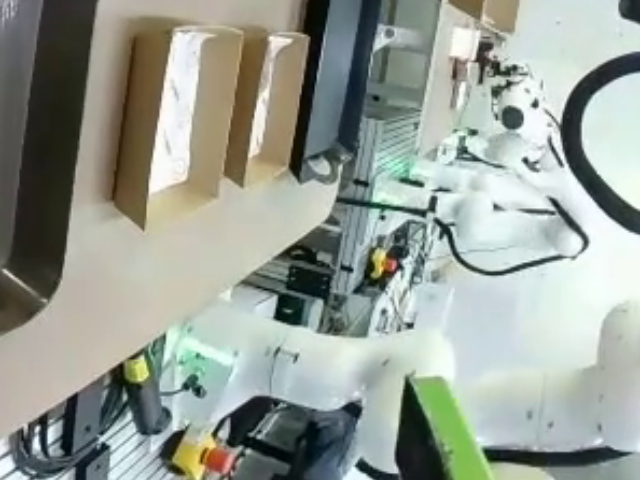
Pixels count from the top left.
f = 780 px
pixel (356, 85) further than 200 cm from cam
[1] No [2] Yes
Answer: [1] No
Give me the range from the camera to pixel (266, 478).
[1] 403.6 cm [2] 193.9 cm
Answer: [1] 403.6 cm
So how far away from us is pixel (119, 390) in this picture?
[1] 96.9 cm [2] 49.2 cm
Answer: [1] 96.9 cm
